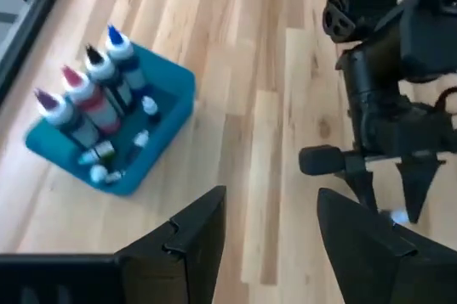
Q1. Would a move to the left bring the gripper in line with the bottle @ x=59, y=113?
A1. yes

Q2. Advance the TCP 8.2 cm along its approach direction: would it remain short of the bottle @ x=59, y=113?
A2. yes

